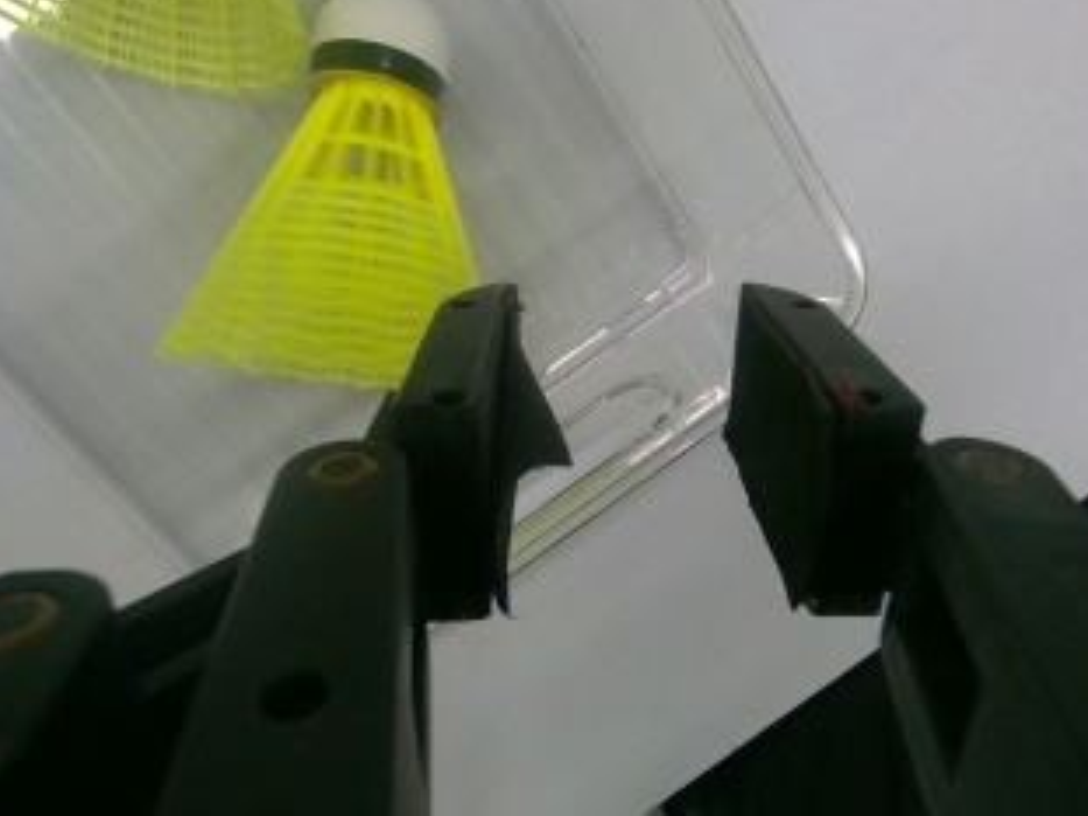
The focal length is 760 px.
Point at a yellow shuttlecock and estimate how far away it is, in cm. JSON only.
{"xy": [337, 267], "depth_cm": 13.8}
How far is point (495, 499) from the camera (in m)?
0.087
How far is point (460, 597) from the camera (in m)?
0.086
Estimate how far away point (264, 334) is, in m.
0.137
